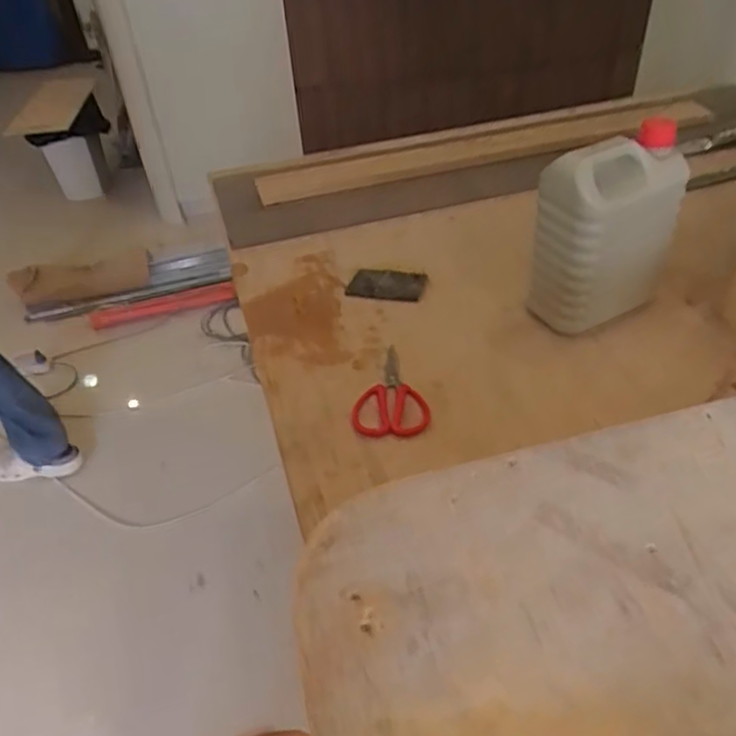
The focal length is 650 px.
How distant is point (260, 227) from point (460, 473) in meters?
0.986

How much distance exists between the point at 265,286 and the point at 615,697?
0.884 meters

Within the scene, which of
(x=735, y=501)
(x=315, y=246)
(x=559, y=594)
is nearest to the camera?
(x=559, y=594)

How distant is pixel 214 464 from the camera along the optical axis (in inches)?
69.53

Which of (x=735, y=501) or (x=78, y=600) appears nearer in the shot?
(x=735, y=501)

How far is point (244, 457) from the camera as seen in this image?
1741 millimetres

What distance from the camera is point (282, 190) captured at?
4.095 ft

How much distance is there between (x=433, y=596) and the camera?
34.9 cm

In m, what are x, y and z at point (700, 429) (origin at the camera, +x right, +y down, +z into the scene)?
(0.214, 0.040, 0.422)

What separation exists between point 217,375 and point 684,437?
5.916 feet

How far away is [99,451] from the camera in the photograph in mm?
1827

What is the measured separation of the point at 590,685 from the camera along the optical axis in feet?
1.001

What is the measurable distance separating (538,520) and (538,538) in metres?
0.013

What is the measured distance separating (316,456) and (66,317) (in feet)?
5.740

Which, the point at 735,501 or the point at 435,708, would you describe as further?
the point at 735,501

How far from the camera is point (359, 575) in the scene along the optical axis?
0.359m

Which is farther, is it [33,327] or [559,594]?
[33,327]

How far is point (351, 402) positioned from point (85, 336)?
1.678m

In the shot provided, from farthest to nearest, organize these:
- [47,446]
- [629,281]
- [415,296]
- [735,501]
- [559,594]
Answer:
[47,446], [415,296], [629,281], [735,501], [559,594]

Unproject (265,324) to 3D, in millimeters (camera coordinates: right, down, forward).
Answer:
(-149, -63, 951)

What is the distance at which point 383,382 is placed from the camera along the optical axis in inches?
32.33

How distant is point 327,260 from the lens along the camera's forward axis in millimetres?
1030

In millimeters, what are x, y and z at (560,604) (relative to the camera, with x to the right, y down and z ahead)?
(100, 122, 339)
